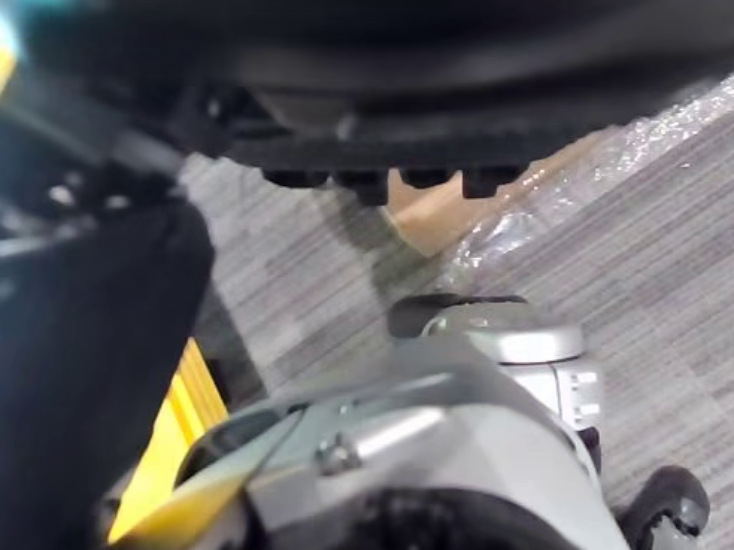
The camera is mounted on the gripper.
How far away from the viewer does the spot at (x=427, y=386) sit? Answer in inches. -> 5.4 inches.
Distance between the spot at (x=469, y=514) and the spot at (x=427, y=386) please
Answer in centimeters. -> 6.7 centimeters.
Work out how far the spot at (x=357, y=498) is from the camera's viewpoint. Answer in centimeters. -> 7.3 centimeters.
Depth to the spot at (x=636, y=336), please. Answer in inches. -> 22.5 inches.
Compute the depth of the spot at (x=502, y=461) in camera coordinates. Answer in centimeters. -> 8.3 centimeters.
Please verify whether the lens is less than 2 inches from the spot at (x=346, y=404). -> No.
